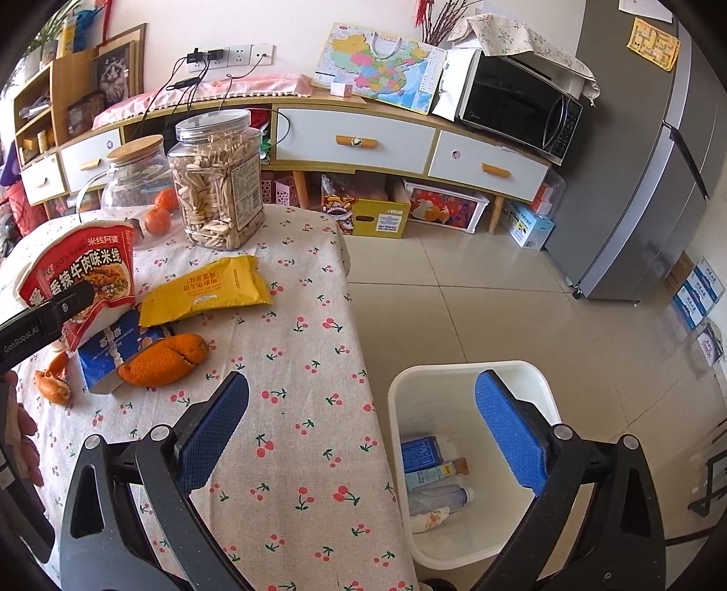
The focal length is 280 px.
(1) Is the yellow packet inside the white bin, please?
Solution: No, the yellow packet is on the table.
(2) How far does the camera sit from the white trash bin @ column 455, row 378? Reply in plain English.
Solution: About 12.1 inches.
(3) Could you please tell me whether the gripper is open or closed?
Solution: Open
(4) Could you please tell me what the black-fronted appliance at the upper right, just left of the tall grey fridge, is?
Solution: A microwave oven
(5) I'd like to know which is nearer the camera: the spot at pixel column 326, row 181 or the spot at pixel column 427, row 328. Reply in plain English.
Solution: The spot at pixel column 427, row 328 is closer.
